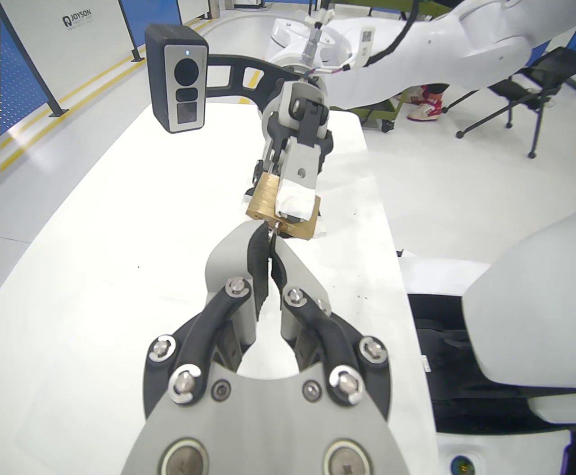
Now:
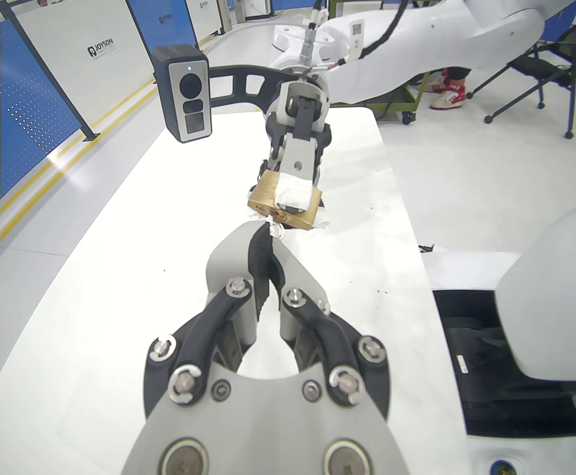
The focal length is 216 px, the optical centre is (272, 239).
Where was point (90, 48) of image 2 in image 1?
[65, 18]
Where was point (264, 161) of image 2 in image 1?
[259, 161]
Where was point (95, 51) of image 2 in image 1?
[70, 21]
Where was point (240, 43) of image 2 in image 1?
[228, 31]
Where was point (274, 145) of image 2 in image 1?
[276, 148]
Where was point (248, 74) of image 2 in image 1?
[247, 67]
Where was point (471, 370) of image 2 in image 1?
[434, 370]
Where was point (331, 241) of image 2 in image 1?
[315, 245]
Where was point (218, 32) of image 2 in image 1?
[204, 16]
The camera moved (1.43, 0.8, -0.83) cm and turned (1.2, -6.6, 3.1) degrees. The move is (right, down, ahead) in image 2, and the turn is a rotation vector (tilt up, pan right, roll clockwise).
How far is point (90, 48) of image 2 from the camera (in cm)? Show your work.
Match in image 1: (65, 18)
Lens distortion: too large to triangulate
Depth by eye ≈ 178.7 cm
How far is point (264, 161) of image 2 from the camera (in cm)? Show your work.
Match in image 1: (259, 161)
Lens distortion: small
Without the rotation = (259, 161) rotated by (-1.2, 6.6, -3.1) degrees = (280, 166)
Shift in x = 280 − 264 = 16 px
Pixels from centre = 280 − 272 = 8 px
Depth = (focal length × move right − pixels from centre × move ahead) ÷ shift = (216 × 1.43 − 8 × (-0.83)) ÷ 16 = (308.88 − (-6.64)) ÷ 16 = 315.52 ÷ 16 = 19.7 cm
